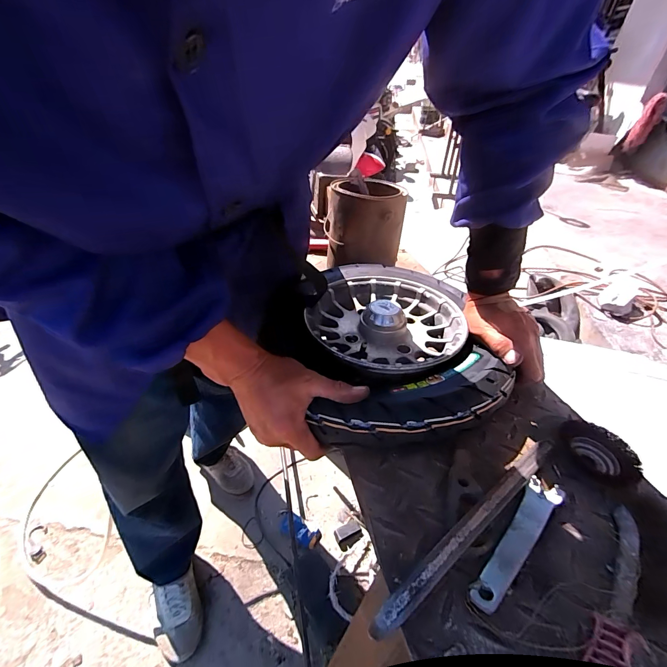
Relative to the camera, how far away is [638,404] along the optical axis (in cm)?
96.3

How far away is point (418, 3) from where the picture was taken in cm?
19.8

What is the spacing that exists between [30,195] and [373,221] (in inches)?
19.21

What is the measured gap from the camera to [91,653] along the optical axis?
2.387ft

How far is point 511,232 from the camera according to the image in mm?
404

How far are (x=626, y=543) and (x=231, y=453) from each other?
99.8cm

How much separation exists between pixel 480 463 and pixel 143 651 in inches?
34.97

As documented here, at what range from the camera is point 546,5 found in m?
0.233

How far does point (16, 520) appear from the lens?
3.015 feet

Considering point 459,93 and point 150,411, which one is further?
point 150,411

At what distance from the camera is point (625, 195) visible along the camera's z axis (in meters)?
1.946

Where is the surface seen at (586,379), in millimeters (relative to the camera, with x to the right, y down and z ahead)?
(822, 149, 1092)

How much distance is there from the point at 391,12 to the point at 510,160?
208mm

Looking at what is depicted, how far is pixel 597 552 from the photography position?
30.2 centimetres

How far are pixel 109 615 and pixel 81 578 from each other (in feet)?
0.429

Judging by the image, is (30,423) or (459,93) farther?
(30,423)

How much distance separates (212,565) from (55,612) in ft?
1.139

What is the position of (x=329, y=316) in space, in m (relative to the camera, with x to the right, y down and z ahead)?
(-0.005, -0.025, 0.493)

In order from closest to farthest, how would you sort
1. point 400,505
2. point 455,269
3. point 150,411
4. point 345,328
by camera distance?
point 400,505, point 345,328, point 150,411, point 455,269

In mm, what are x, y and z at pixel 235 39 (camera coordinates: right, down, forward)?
(-46, -140, 160)

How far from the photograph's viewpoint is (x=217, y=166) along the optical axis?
0.219 m

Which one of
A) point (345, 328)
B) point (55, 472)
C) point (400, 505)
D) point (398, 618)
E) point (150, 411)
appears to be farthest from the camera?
point (55, 472)

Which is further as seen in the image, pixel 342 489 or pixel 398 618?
pixel 342 489
